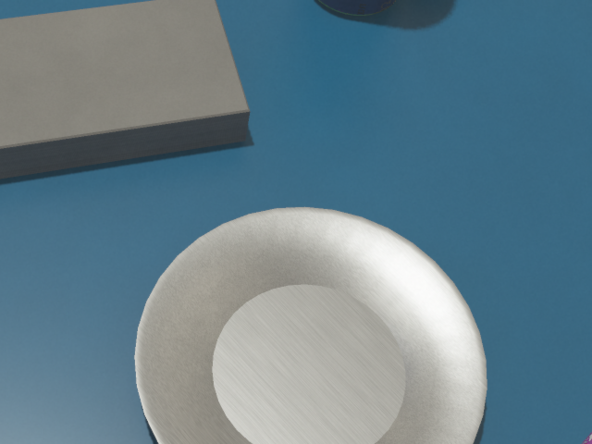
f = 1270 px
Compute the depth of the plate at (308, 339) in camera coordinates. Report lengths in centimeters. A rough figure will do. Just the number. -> 56
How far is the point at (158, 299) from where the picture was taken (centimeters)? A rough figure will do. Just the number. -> 55
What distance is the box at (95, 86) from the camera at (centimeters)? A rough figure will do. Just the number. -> 59
